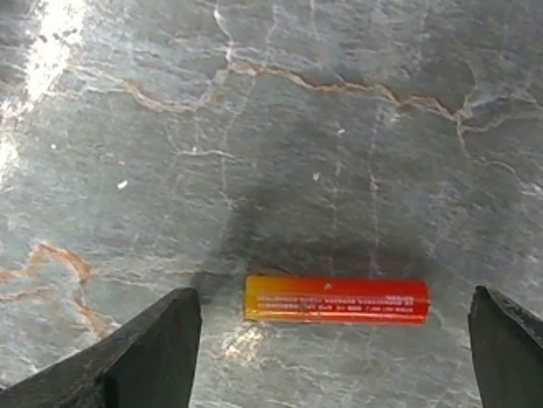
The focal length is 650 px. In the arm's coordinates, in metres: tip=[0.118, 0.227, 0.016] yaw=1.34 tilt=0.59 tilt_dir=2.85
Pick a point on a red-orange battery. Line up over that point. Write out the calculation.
Red-orange battery: at (329, 299)
Spot straight below the gripper: (332, 304)
Gap right in the picture ≈ 0.000 m
Gap up in the picture ≈ 0.002 m
Picture right, in the arm's axes = (cos(yaw), sin(yaw)) = (cos(1.34), sin(1.34)) = (0.229, 0.973)
Picture up, in the arm's axes = (-sin(yaw), cos(yaw)) = (-0.973, 0.229)
Move = gap right × picture right + gap up × picture up = 0.000 × (0.229, 0.973) + 0.002 × (-0.973, 0.229) = (-0.002, 0.000) m
Goal = tip + move = (0.118, 0.227) + (-0.002, 0.000) = (0.116, 0.227) m
Distance to move = √((-0.002)² + 0.000²) = 0.002 m
Lined up before moving (within 0.02 m)? 0.002 < 0.02, so yes
